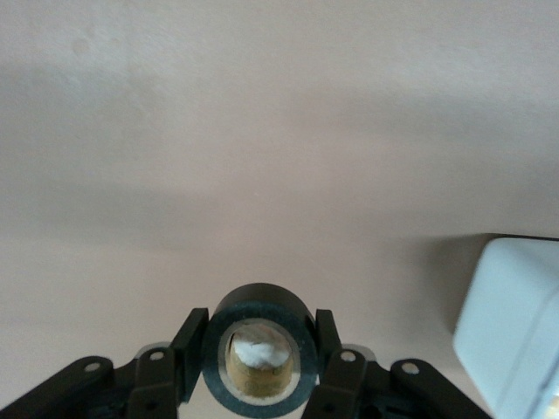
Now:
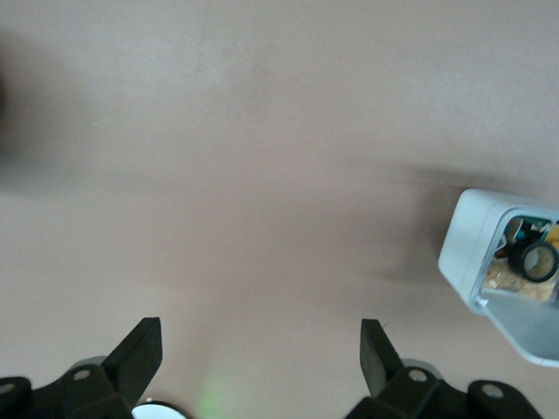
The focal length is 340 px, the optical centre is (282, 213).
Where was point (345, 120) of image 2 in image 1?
[295, 148]
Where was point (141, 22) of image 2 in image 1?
out of view
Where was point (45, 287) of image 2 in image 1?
out of view
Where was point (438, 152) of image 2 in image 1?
[449, 187]
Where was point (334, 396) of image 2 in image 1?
out of view
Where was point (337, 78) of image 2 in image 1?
[275, 80]
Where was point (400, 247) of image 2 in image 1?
[395, 325]
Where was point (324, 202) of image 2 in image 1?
[275, 271]
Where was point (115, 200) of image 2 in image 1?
out of view
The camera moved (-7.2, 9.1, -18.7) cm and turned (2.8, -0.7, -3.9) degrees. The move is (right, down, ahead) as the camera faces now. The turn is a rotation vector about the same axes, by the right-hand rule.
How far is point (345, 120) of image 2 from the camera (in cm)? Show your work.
Match in image 1: (295, 148)
Lens distortion: small
With the camera's turn undone = (295, 148) rotated by (-2.8, 0.7, 3.9) degrees = (303, 166)
Disparity in y = 166 − 120 = 46 px
Pixels from centre = 166 − 213 = -47 px
Depth = (focal length × move down − pixels from centre × move ahead) ÷ disparity = (340 × 9.1 − (-47) × (-18.7)) ÷ 46 = (3094 − 878.9) ÷ 46 = 2215.1 ÷ 46 = 48.2 cm
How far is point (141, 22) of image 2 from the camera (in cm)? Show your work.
Match in image 1: out of view, so can't triangulate
Estimated depth ≈ 45.6 cm
